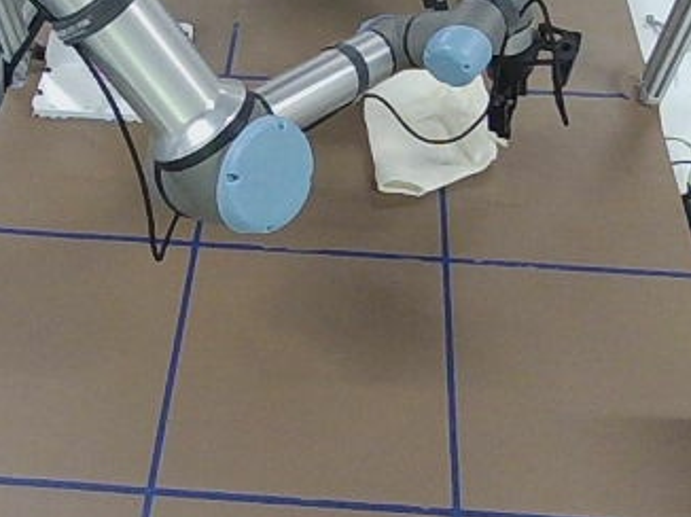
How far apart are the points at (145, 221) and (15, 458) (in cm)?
42.3
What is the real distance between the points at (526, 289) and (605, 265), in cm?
13.8
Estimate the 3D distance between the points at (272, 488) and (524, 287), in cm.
50.0
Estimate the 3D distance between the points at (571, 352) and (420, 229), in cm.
30.2
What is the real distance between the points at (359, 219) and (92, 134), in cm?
49.1
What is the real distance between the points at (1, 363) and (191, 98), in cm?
59.8
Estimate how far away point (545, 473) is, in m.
1.038
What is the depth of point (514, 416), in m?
1.086
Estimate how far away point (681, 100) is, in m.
1.593
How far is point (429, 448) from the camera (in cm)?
105.9
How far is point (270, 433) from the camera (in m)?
1.067
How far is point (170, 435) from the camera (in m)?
1.064
